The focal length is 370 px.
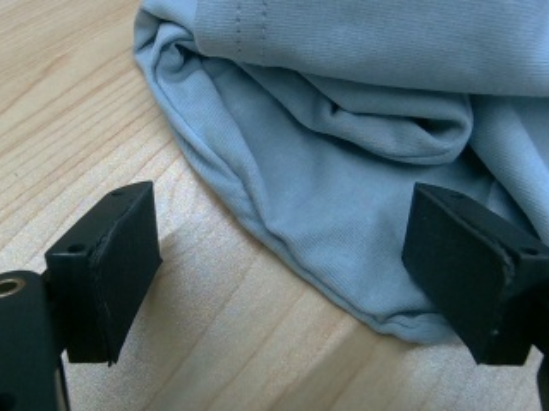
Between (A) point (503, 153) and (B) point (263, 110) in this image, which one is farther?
(B) point (263, 110)

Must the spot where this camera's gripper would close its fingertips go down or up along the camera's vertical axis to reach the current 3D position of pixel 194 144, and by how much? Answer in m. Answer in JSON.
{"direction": "up", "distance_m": 0.020}

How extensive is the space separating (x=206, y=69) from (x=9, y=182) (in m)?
0.071

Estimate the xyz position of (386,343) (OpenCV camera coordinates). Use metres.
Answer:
(0.028, 0.035, 0.096)

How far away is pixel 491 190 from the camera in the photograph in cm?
9.5

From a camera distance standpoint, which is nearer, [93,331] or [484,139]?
[93,331]

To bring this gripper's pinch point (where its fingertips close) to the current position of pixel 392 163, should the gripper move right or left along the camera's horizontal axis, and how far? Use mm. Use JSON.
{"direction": "right", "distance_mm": 28}

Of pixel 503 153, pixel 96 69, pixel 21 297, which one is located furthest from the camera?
pixel 96 69

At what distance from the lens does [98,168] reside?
115mm

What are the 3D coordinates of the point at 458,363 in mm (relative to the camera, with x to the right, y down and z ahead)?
(45, 39, 94)

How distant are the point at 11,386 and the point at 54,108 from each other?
107mm

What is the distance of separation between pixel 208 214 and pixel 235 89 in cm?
4.1

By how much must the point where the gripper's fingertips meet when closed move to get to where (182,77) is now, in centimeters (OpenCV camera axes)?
(-3.1, -4.1, 0.1)

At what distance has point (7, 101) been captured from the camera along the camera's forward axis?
0.410 feet

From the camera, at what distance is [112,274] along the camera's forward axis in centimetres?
6.8

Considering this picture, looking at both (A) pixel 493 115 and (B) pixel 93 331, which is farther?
(A) pixel 493 115

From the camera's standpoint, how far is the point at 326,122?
0.316 feet

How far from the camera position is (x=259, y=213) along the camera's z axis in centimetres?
10.2

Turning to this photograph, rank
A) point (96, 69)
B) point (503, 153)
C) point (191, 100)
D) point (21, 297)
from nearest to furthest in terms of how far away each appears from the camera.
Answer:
point (21, 297) → point (503, 153) → point (191, 100) → point (96, 69)

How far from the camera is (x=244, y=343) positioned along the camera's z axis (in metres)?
0.094

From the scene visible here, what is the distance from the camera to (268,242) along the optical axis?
0.336 feet

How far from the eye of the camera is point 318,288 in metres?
0.100

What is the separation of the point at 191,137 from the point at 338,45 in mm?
52

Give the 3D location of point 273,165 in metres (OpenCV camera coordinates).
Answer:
(0.000, -0.012, 0.110)

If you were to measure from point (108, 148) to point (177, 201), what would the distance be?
31 millimetres

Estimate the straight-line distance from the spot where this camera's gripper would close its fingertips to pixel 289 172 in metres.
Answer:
0.012
